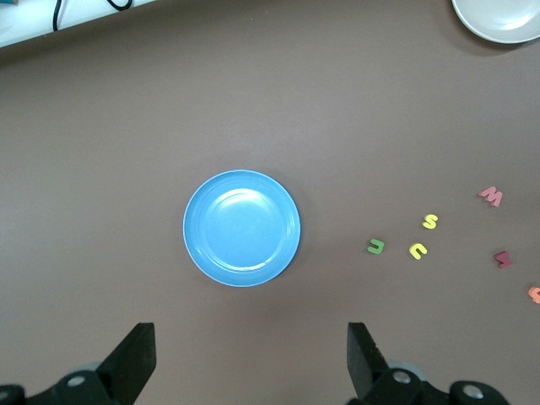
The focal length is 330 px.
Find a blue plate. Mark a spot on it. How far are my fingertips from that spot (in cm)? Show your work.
Where the fingertips would meet: at (252, 329), depth ~ 16.4 cm
Blue plate: at (240, 217), depth ~ 56.7 cm
Forward = object depth - fingertip depth = 56.7 - 16.4 = 40.3 cm
Right of the fingertips ~ -4.5 cm
Down from the fingertips ~ -4.3 cm
Distance = sqrt(forward**2 + right**2 + down**2) = sqrt(40.3**2 + (-4.5)**2 + (-4.3)**2) = 40.8 cm
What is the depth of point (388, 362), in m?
0.570
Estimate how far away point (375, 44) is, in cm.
54.7
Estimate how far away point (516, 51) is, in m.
0.537
